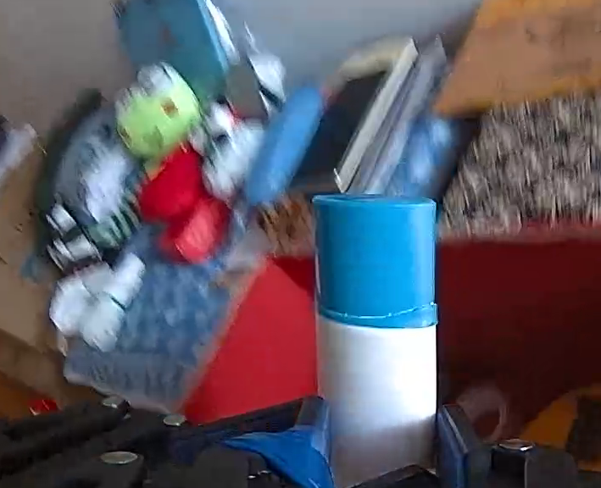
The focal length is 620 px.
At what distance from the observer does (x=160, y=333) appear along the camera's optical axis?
0.708m

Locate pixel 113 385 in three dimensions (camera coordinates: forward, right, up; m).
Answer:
(0.727, -0.228, -0.167)

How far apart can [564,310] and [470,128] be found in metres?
0.329

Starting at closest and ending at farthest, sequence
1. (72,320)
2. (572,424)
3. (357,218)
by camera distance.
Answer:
1. (357,218)
2. (572,424)
3. (72,320)

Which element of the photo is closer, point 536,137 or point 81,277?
point 536,137

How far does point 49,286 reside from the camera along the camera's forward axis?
1134mm

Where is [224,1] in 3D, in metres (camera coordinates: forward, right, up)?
(0.840, -0.114, 0.339)

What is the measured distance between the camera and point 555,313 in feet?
0.777

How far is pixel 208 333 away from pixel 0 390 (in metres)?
2.034

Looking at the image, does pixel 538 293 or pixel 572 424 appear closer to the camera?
pixel 538 293

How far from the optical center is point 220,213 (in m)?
0.761

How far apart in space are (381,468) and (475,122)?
447mm

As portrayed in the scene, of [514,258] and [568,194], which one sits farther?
[568,194]

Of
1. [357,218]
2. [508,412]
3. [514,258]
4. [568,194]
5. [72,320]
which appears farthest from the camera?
[72,320]

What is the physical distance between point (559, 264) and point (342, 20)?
2.044 ft

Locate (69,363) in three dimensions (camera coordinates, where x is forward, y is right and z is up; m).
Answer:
(0.878, -0.342, -0.172)

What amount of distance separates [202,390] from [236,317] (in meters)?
0.041

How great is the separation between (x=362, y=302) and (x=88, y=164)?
87.3 centimetres

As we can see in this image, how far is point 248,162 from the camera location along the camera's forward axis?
68.2cm

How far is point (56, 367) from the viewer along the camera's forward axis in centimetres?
114.1

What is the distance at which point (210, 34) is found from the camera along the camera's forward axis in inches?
31.52

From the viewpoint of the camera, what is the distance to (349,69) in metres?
0.707

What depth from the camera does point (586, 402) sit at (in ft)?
0.850
